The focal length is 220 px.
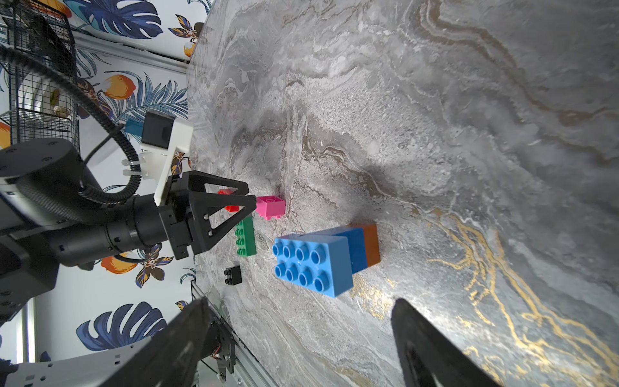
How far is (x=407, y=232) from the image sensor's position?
174 millimetres

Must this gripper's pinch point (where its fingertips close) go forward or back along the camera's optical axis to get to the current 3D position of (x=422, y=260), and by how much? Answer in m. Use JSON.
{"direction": "forward", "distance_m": 0.071}

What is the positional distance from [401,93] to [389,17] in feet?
0.205

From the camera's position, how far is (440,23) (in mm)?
151

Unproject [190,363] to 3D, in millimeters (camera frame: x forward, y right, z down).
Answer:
(83, -42, 62)

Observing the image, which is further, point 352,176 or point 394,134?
point 352,176

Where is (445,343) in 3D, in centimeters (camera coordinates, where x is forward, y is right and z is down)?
(6.7, 4.5, 4.5)

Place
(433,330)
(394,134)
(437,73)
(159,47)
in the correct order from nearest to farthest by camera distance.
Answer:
(433,330), (437,73), (394,134), (159,47)

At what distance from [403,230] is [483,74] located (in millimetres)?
111

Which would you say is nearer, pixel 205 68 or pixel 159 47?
pixel 205 68

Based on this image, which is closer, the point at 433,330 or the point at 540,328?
the point at 433,330

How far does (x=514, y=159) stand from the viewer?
0.408ft

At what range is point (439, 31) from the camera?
0.152 m

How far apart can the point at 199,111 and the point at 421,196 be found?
0.648 m

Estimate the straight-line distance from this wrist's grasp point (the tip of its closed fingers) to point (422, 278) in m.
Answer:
0.118

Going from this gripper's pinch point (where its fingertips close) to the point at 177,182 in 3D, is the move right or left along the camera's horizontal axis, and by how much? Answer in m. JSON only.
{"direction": "left", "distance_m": 0.154}

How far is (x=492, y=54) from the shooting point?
131 millimetres

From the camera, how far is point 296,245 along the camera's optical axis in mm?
159

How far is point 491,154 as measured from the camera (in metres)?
0.132

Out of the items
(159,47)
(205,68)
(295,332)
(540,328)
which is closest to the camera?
(540,328)

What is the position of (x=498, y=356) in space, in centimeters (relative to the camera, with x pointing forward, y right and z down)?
(13.3, 12.2, 9.6)

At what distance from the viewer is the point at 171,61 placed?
0.759 metres

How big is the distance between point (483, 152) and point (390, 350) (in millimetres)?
166

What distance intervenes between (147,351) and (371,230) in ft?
0.548

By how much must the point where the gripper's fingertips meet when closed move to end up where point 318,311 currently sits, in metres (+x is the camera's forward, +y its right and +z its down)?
(0.165, 0.021, 0.086)

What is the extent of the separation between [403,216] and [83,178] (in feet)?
1.024

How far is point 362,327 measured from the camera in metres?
0.211
